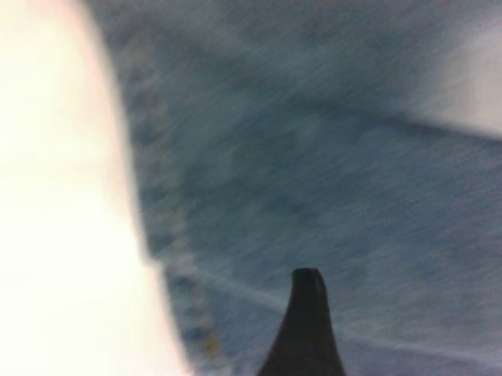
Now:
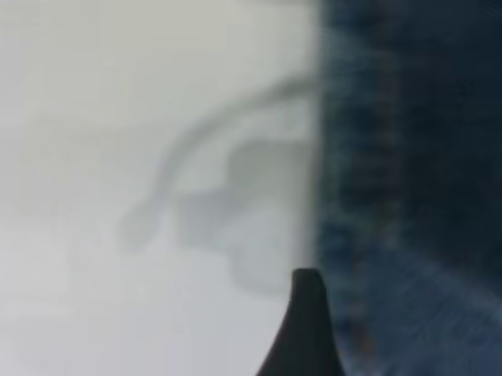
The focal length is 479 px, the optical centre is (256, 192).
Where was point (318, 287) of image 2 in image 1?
on the gripper
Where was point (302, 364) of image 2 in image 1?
on the gripper
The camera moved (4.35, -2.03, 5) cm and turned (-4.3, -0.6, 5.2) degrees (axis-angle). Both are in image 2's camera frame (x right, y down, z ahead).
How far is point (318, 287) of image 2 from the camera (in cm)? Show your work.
Same point in image 1: it moves with the camera, so can't triangulate
Depth by eye ≈ 11.6 cm
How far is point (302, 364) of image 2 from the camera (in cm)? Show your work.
Same point in image 1: it moves with the camera, so can't triangulate
Depth by eye ≈ 8.4 cm
